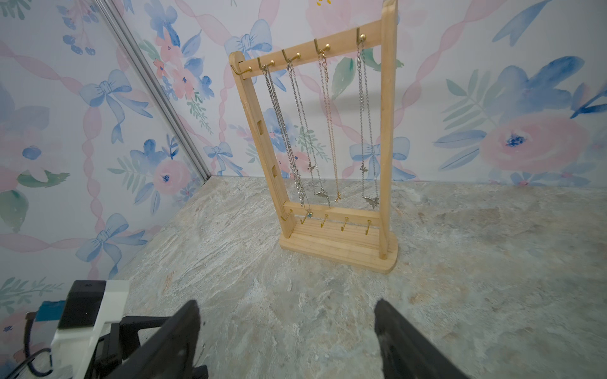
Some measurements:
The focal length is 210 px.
Depth to the spot at pixel (399, 47), please. (in cm) No need to be exact. Number only.
=> 41
Camera-to-spot at pixel (99, 153) range (cm)? No need to be exact. Number only.
=> 61
Give the depth of the spot at pixel (228, 122) relative to the camera. (in cm) No need to be exact. Number only.
=> 70
what depth is the spot at pixel (240, 18) at
(in cm) No need to be exact. Number only.
=> 50
Depth to the spot at pixel (385, 160), please. (in cm) No need to be exact. Number only.
=> 30
Distance of the spot at pixel (147, 147) from the lens (cm)? No need to be exact. Number only.
=> 73
Could you work out the distance between the spot at pixel (399, 47) and the spot at pixel (147, 147) (cm)? No need to be exact. Number only.
=> 78
